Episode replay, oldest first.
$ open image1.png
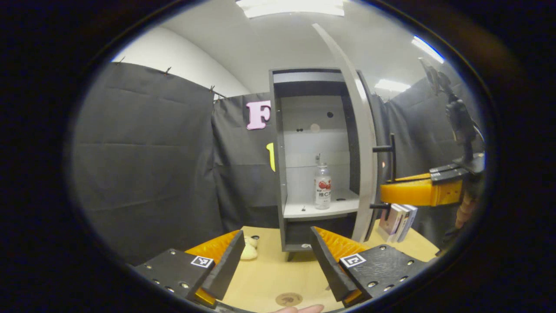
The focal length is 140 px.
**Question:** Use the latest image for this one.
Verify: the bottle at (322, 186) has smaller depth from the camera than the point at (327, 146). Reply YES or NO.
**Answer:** YES.

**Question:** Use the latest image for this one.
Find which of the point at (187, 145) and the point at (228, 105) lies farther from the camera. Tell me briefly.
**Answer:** The point at (228, 105).

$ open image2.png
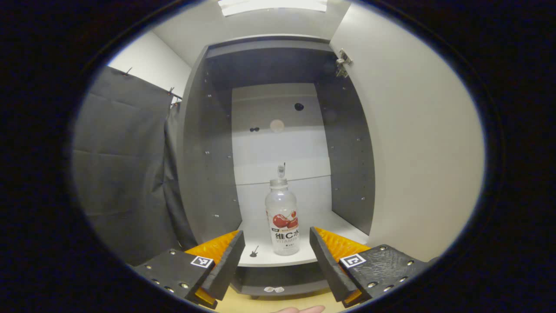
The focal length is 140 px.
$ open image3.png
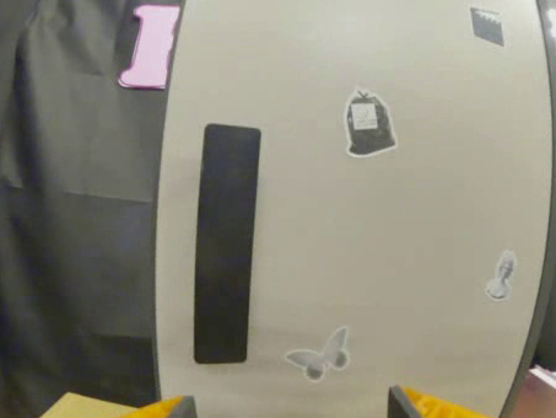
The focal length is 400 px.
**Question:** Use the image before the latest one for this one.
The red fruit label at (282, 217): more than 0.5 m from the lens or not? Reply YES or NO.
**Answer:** NO.

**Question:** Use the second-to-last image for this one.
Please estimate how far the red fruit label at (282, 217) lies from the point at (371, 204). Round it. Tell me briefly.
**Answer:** approx 0.23 m

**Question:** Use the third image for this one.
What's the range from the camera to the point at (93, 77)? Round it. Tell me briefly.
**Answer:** Approximately 1.04 m.

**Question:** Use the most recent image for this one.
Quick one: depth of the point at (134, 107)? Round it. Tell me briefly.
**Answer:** I'd say 1.10 m.

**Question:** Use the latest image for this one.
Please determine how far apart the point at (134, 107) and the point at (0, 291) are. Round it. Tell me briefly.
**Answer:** The distance is about 0.71 m.

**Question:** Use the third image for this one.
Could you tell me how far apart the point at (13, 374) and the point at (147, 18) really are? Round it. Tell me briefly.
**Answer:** Looks like 1.28 m.

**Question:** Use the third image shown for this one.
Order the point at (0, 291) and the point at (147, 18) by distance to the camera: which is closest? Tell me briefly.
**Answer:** That would be the point at (0, 291).

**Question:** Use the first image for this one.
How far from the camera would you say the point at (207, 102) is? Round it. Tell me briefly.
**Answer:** Looks like 1.26 m.

